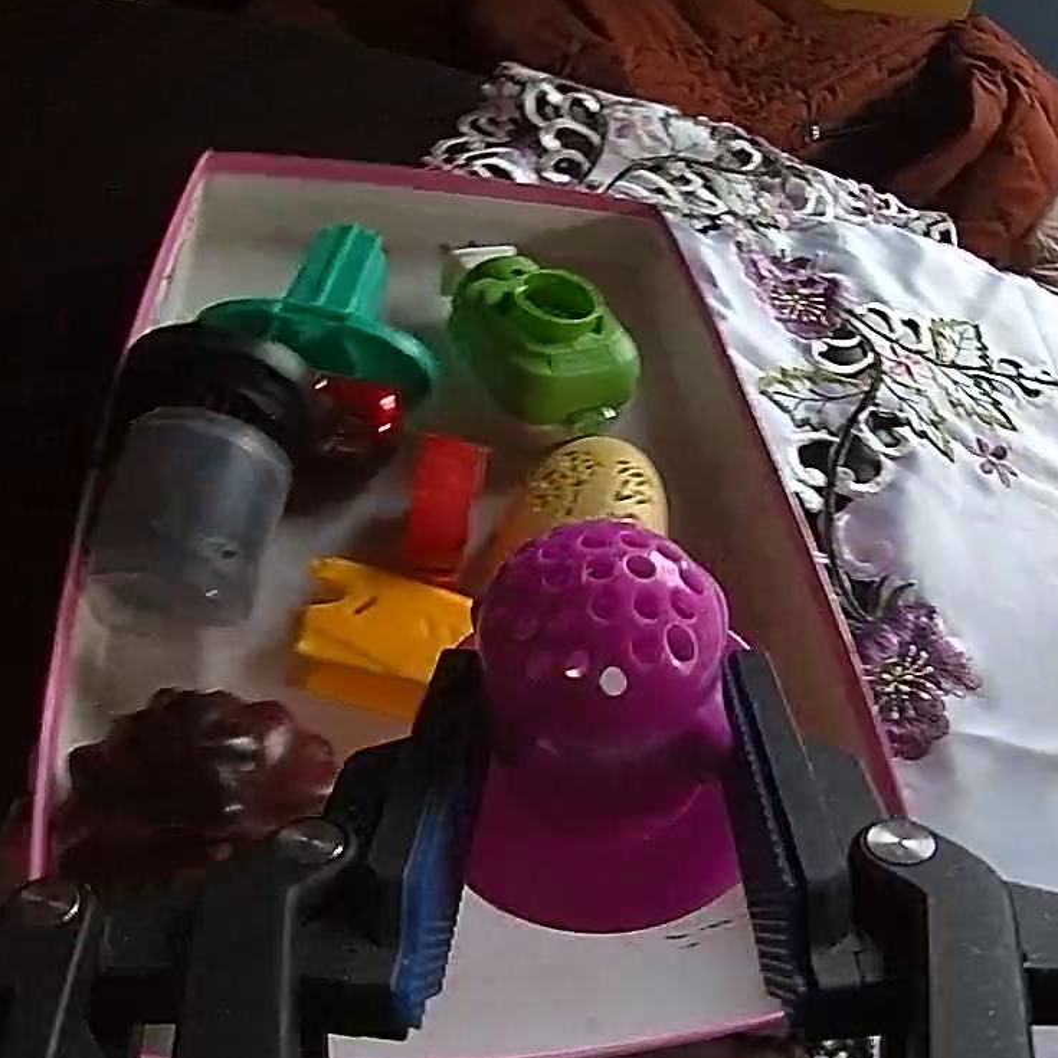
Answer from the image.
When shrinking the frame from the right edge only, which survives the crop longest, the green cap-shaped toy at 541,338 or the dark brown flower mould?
the dark brown flower mould
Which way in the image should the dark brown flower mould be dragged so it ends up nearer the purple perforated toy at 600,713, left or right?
right
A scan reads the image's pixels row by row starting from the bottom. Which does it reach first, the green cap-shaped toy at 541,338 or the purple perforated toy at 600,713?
the purple perforated toy
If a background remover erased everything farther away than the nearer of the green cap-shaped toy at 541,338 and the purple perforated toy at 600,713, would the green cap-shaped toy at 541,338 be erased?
yes
